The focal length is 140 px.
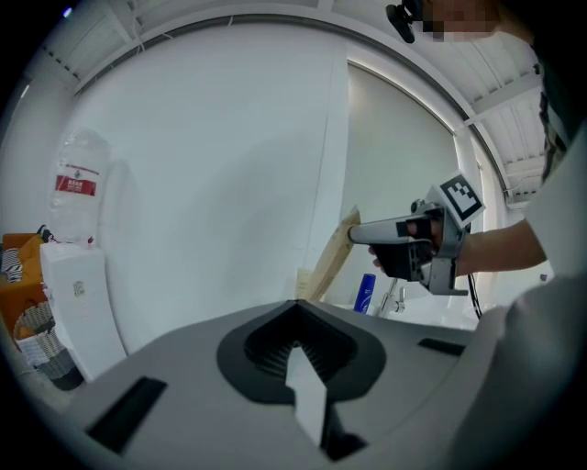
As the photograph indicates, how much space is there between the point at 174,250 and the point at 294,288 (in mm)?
444

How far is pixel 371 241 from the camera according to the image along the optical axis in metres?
0.176

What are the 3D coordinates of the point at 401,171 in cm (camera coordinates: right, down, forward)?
(65.0, -38.6, 67.8)

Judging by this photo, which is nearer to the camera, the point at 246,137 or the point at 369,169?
the point at 246,137

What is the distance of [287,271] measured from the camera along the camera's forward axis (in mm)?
447

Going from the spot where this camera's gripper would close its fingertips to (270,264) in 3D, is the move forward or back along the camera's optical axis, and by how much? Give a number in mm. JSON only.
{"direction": "forward", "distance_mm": 330}

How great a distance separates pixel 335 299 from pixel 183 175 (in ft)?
2.716

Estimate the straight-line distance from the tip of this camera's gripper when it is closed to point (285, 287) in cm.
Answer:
36.0

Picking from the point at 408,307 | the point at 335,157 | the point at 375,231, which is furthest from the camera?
the point at 408,307

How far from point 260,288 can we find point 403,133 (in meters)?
1.264

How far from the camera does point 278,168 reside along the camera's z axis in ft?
1.451

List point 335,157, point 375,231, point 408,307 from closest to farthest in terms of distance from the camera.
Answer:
point 375,231 → point 335,157 → point 408,307

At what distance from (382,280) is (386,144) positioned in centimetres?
80.2

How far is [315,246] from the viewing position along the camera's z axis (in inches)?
18.07

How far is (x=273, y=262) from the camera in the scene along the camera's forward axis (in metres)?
0.442

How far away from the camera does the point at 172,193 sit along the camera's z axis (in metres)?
0.394

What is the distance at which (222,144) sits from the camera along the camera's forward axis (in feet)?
1.366

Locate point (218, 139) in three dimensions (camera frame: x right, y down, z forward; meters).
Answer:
(-0.278, -0.348, 0.414)

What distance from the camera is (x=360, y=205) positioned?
0.638 m

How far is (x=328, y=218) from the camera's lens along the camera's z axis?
464mm

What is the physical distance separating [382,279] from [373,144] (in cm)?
76.2

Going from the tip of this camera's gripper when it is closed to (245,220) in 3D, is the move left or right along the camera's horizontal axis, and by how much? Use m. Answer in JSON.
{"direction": "left", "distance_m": 0.166}

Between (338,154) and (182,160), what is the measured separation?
1.926 feet

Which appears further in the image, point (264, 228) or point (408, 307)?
point (408, 307)

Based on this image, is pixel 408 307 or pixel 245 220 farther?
pixel 408 307

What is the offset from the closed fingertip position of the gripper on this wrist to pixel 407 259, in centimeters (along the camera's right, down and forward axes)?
(15.7, -1.7, 5.7)

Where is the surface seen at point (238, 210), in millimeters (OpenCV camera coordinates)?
(-180, -78, 428)
